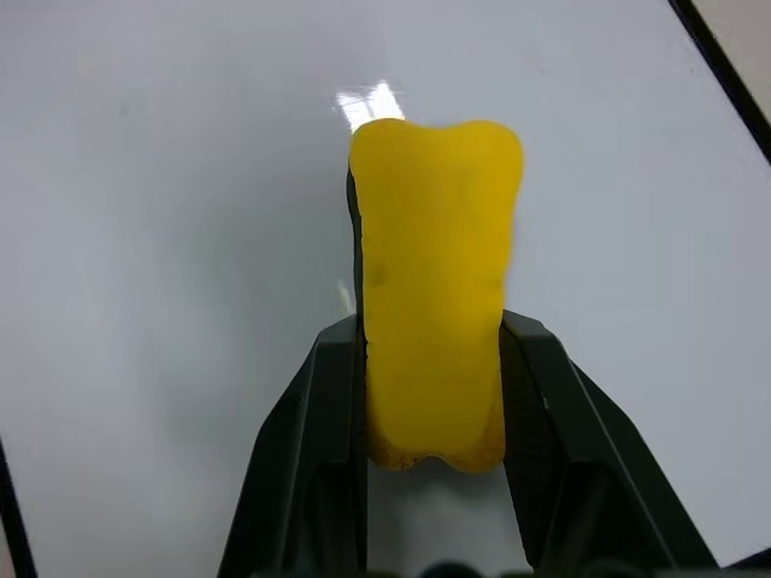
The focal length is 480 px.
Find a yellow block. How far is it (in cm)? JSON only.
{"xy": [437, 189], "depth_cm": 9.1}
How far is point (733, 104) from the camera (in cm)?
12.6
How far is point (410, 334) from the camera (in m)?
0.086
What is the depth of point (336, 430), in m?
0.065
